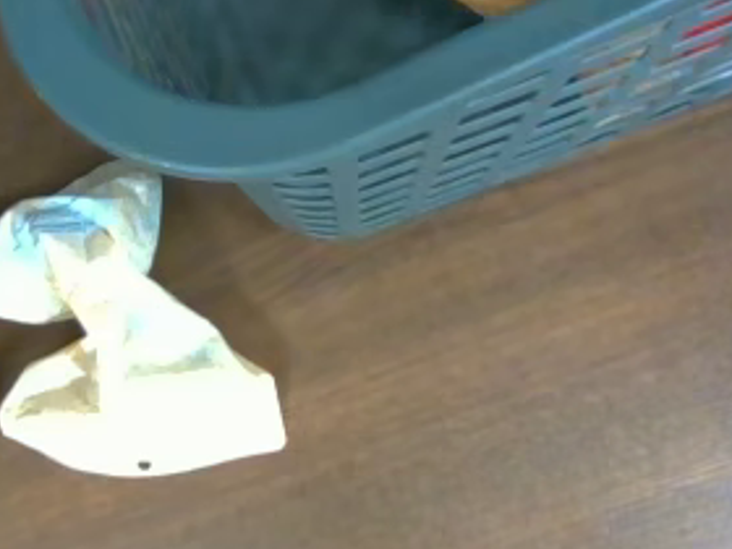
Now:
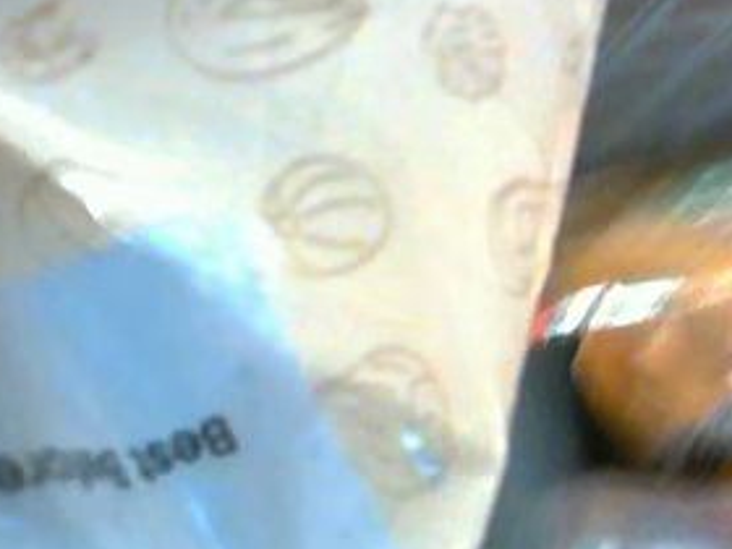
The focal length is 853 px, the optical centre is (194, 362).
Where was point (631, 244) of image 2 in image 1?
out of view
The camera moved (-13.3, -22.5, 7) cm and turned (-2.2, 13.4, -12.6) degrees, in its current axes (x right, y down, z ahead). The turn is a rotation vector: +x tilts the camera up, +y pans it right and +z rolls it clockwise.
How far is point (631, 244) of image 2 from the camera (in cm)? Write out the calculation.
Same point in image 1: out of view, so can't triangulate
Depth by eye: about 33.2 cm
